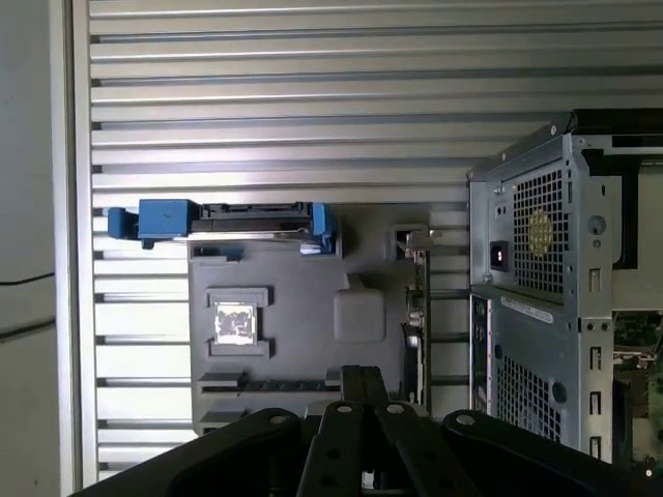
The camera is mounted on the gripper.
Please tell me the depth of the spot at pixel [472, 422] as seen from the camera.
[A] 74 mm [B] 104 mm [C] 148 mm

[B] 104 mm

Please determine how far apart the spot at pixel [145, 205] and the spot at pixel [329, 180] are.
[A] 188 mm [B] 95 mm

[A] 188 mm

Can you tell how far the spot at pixel [145, 205] is from the camera?
[A] 214 mm [B] 127 mm

[A] 214 mm

